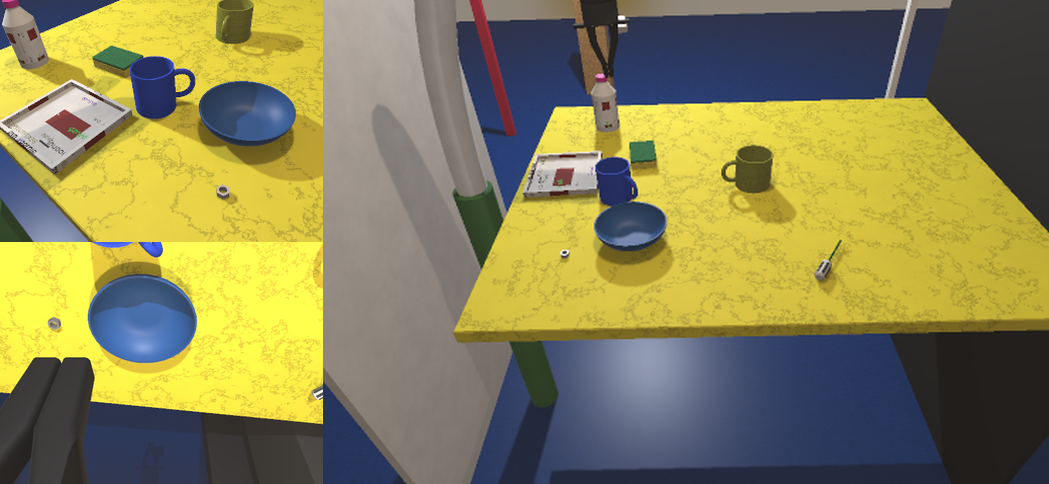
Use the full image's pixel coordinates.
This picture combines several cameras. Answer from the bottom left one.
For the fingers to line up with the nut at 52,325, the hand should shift 14.8 cm left.
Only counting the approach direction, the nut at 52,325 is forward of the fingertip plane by 27.9 cm.
